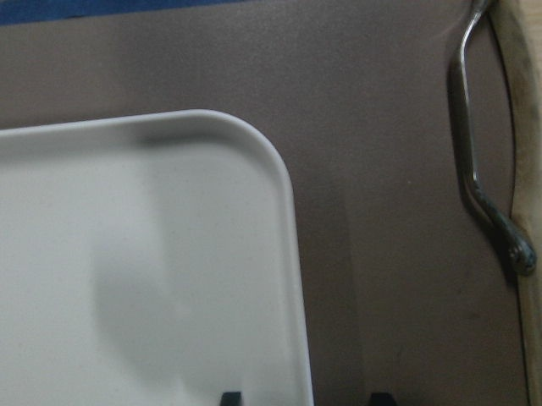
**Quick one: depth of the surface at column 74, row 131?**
The surface at column 74, row 131 appears at a camera distance of 15.8 cm.

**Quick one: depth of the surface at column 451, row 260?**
The surface at column 451, row 260 appears at a camera distance of 15.5 cm.

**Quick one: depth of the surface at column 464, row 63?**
The surface at column 464, row 63 appears at a camera distance of 15.3 cm.

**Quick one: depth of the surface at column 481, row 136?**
The surface at column 481, row 136 appears at a camera distance of 15.3 cm.

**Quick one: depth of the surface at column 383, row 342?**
The surface at column 383, row 342 appears at a camera distance of 15.5 cm.

